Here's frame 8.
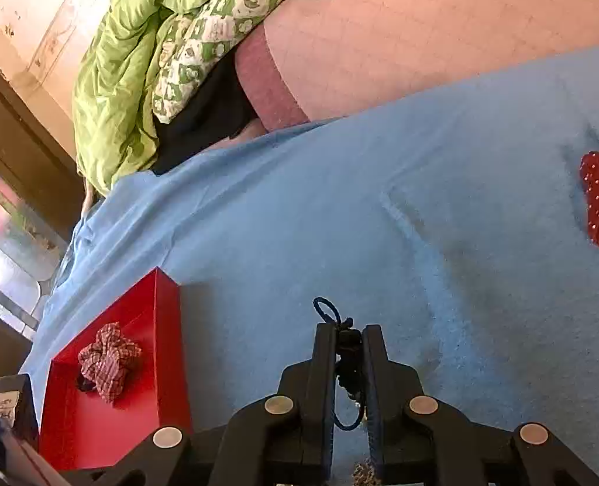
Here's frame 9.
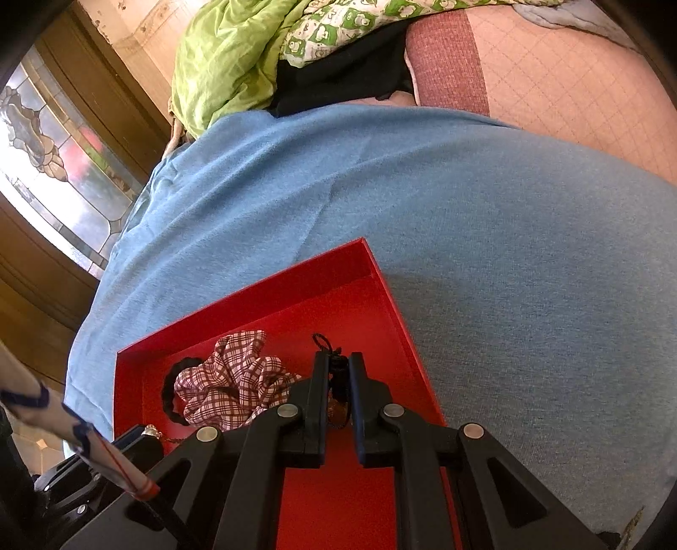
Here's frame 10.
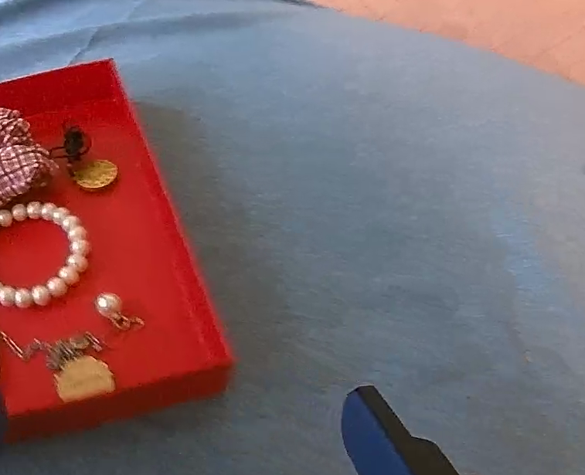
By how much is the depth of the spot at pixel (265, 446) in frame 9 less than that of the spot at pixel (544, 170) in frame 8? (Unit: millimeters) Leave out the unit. 150
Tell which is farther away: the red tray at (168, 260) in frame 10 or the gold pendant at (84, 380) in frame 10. red tray
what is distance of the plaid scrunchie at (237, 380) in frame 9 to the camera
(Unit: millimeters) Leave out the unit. 128
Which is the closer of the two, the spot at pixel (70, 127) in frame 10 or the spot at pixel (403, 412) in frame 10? spot at pixel (403, 412) in frame 10
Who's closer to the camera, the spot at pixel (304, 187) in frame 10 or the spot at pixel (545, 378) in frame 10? spot at pixel (545, 378) in frame 10
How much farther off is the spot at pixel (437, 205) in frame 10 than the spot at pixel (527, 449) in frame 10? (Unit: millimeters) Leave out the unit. 96
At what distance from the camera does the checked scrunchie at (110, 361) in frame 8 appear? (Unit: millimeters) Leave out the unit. 305
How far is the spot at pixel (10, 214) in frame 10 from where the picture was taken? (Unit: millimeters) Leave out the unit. 231
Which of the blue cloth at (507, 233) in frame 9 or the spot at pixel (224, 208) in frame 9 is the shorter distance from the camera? blue cloth at (507, 233) in frame 9
